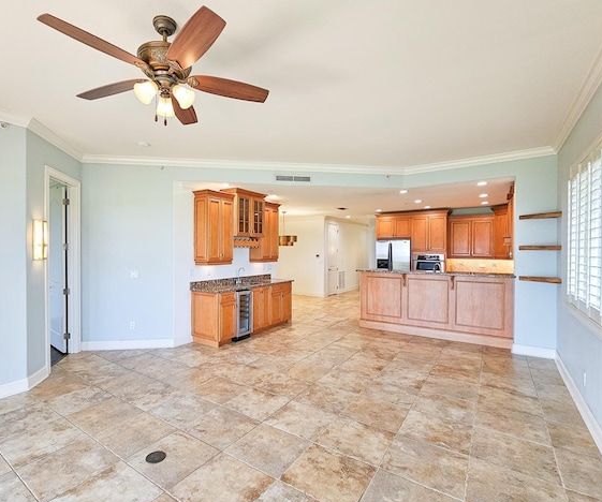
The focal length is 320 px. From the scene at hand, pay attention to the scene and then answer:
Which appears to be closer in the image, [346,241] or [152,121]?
[152,121]

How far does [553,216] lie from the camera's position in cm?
390

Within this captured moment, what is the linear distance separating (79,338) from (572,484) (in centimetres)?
551

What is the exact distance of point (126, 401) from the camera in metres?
3.13

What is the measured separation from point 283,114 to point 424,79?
4.40 ft

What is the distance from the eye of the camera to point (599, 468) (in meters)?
2.11

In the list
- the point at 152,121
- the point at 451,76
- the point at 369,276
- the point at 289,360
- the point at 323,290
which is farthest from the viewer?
the point at 323,290

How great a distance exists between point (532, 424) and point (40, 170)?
5.49 metres

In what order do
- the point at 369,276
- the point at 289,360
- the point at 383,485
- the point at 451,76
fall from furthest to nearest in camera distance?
the point at 369,276 → the point at 289,360 → the point at 451,76 → the point at 383,485

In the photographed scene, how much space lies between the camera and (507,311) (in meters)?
4.73

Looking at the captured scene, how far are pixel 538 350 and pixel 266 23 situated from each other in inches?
195

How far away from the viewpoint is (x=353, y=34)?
2029 millimetres

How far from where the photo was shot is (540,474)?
2070mm

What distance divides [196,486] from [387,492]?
3.84 ft

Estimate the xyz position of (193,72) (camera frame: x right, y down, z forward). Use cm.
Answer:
(-83, -139, 252)

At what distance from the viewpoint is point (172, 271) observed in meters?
4.88

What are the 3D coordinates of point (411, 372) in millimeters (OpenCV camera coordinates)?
(1331, 1464, 3839)

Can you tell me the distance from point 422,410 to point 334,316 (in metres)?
4.21

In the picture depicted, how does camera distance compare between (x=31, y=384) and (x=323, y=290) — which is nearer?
(x=31, y=384)

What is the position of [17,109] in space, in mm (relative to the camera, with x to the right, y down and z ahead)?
(-2708, -1349, 3129)

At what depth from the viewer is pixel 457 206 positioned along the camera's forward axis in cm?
717

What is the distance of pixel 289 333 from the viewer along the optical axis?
18.8 feet

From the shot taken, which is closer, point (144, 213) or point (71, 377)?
point (71, 377)
